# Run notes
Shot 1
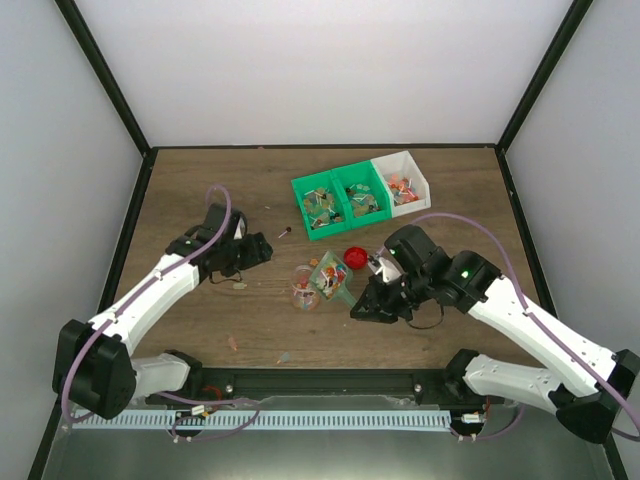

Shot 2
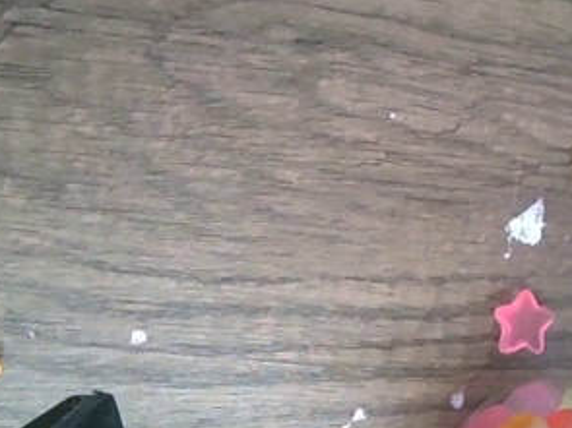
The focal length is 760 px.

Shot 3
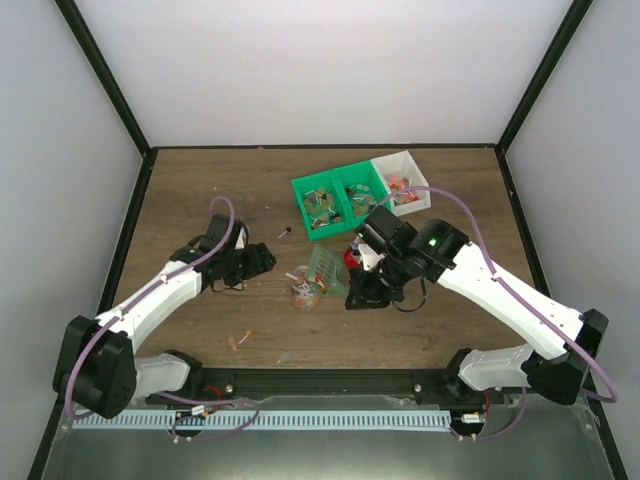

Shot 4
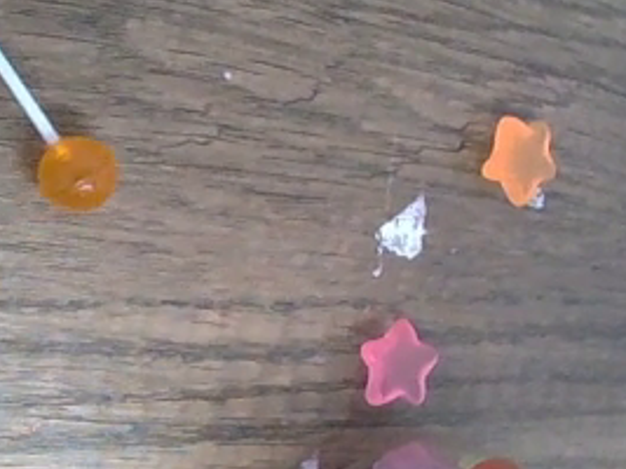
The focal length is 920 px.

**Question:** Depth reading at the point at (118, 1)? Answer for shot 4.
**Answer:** 17.5 cm.

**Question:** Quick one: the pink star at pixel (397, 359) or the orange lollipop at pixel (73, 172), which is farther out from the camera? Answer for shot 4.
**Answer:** The pink star.

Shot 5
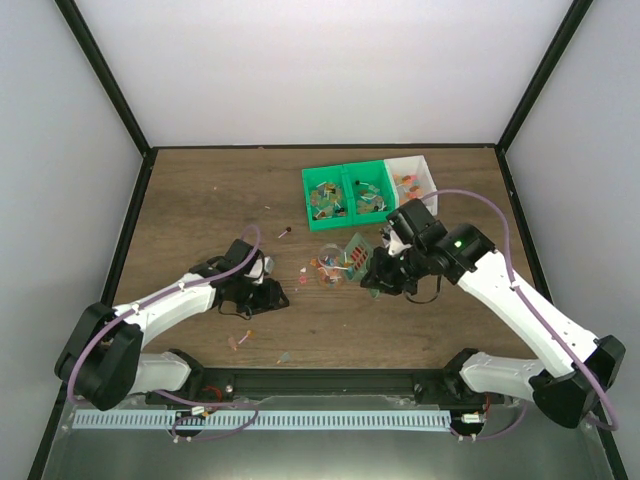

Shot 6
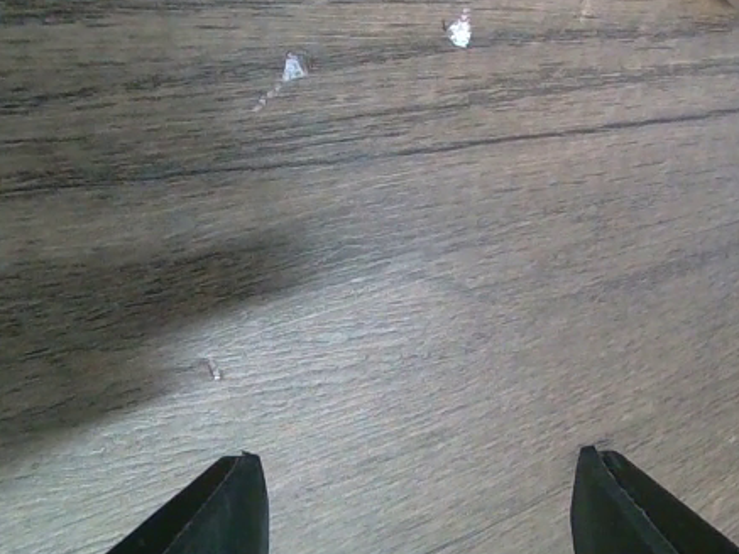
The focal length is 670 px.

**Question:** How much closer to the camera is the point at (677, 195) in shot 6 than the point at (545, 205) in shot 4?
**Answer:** 8.4 cm.

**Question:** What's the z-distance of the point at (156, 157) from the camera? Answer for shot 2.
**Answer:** 20.1 cm.

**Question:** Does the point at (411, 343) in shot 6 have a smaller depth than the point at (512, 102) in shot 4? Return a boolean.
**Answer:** True

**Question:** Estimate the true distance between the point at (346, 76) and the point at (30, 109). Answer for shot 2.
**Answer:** 8.2 cm.

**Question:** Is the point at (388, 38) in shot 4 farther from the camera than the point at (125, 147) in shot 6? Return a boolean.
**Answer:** True

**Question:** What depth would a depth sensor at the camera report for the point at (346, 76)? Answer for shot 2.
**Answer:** 21.4 cm.

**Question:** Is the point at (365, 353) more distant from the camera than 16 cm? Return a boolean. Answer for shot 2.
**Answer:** True

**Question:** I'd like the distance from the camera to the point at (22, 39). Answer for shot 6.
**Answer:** 8.9 cm.

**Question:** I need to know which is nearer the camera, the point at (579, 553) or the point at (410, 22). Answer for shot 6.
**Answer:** The point at (579, 553).

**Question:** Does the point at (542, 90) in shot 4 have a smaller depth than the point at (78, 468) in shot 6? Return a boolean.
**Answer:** False

